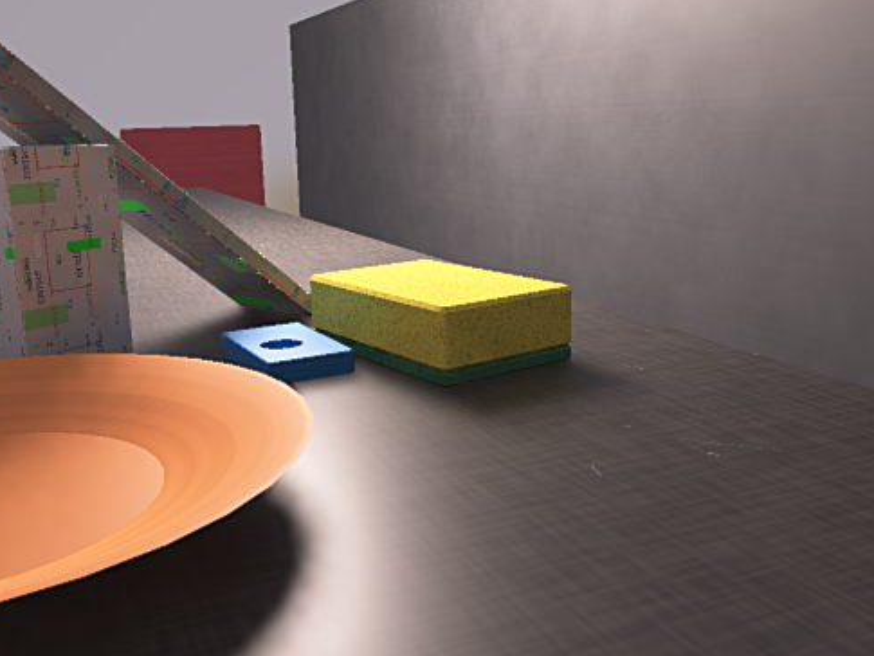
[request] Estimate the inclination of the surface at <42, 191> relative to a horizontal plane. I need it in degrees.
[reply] approximately 90 deg
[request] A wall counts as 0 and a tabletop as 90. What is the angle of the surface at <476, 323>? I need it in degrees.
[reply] approximately 0 deg
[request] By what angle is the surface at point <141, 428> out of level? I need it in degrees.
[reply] approximately 21 deg
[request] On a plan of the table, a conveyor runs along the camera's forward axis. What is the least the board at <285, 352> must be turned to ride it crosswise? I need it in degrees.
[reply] approximately 61 deg
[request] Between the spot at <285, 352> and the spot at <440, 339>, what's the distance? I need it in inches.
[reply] approximately 2.9 in
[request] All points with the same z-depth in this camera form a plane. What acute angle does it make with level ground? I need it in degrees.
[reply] approximately 77 deg
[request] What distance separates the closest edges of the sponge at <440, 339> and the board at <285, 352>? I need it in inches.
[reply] approximately 0.3 in
